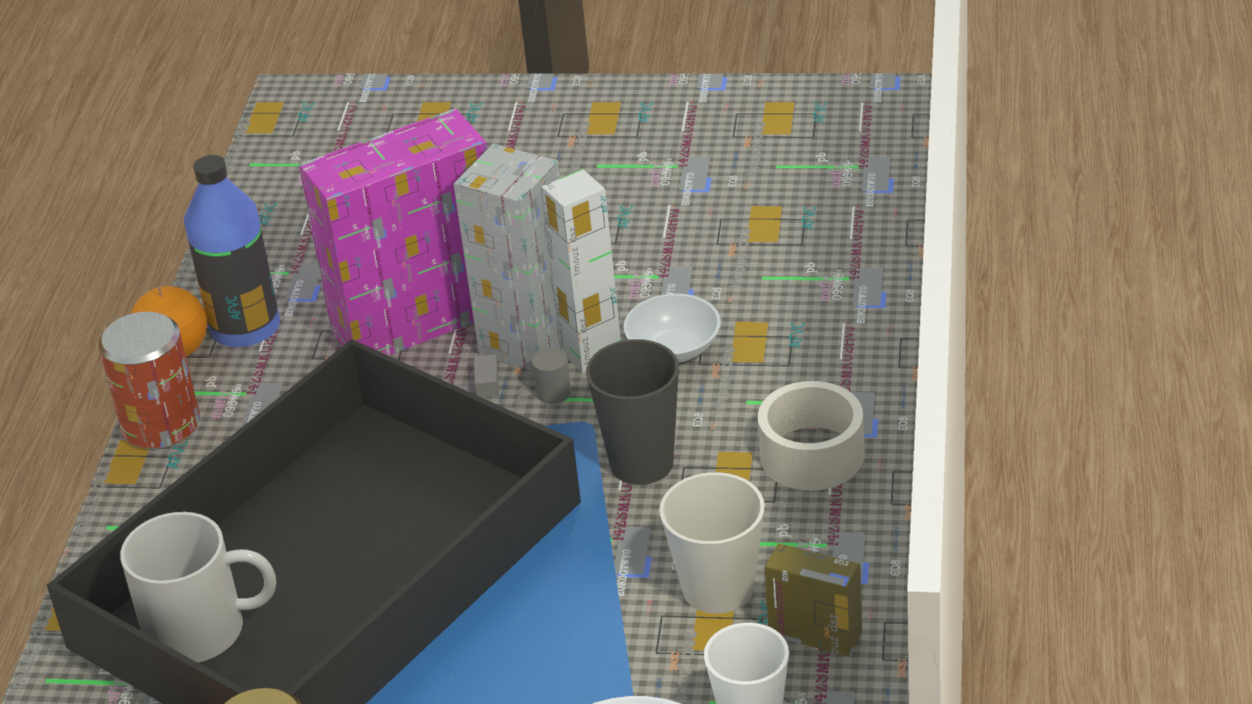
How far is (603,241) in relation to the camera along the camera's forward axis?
2.332 metres

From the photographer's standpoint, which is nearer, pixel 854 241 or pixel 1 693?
pixel 854 241

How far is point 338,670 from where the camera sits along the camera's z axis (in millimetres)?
2052

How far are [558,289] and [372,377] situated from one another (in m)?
0.190

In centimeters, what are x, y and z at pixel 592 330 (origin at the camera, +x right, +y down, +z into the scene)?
(-3.1, -2.0, 238.3)

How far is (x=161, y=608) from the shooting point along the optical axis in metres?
2.107

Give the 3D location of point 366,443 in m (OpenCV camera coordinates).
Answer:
(-0.238, 0.084, 2.348)

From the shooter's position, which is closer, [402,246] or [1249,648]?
[402,246]

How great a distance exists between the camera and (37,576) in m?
3.359

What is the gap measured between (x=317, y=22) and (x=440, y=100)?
1.648 metres

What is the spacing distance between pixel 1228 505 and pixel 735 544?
1381 millimetres

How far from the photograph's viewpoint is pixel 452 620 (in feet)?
7.098

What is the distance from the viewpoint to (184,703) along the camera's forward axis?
2.092 metres

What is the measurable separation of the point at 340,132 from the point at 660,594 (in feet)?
2.634

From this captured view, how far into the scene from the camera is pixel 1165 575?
3.198 m

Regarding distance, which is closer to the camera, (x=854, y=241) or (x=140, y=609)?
(x=140, y=609)

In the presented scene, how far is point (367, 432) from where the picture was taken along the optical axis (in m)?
2.360

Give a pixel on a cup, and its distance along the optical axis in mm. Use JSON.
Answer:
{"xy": [636, 407], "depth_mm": 2208}
